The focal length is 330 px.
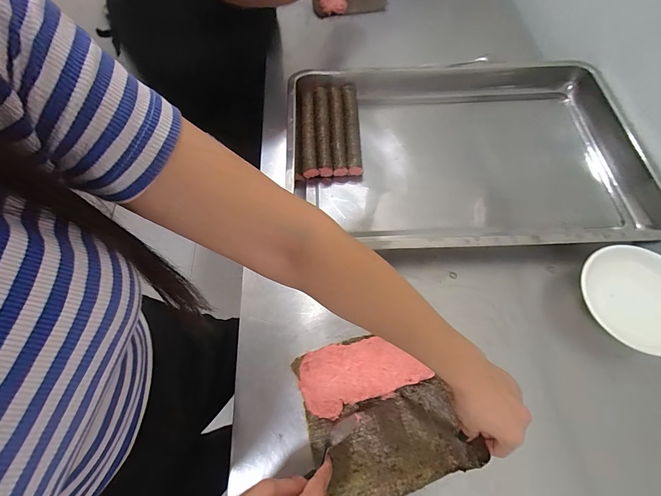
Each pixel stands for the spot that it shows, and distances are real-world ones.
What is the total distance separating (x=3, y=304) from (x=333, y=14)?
87.4 cm

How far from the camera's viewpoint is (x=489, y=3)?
1.026m

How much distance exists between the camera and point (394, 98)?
0.654 m

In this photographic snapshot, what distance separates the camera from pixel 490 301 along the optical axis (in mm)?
478

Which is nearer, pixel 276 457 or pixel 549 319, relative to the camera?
pixel 276 457

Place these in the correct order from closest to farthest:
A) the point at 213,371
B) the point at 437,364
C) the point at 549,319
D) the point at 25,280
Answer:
the point at 25,280
the point at 437,364
the point at 549,319
the point at 213,371

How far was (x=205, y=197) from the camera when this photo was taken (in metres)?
0.211

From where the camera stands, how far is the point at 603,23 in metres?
1.153

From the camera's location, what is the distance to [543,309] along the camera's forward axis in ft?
1.551

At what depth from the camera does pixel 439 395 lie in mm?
416

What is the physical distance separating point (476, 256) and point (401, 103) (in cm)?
34.5

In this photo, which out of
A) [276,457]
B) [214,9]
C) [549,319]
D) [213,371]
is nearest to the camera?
[276,457]

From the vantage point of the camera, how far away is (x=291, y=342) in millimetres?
450

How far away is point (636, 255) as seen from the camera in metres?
0.448

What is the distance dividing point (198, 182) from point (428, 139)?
1.919ft

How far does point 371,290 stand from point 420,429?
23.7cm

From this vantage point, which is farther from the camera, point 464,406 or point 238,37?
point 238,37

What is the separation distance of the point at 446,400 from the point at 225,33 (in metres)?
0.737

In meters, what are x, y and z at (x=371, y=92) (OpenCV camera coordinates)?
(0.081, -0.310, 0.651)

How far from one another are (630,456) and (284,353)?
0.449m

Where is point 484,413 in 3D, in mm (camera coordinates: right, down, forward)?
(151, 162, 320)

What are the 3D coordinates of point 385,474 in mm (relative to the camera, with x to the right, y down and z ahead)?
(64, 263, 380)

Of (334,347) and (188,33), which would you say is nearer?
(334,347)
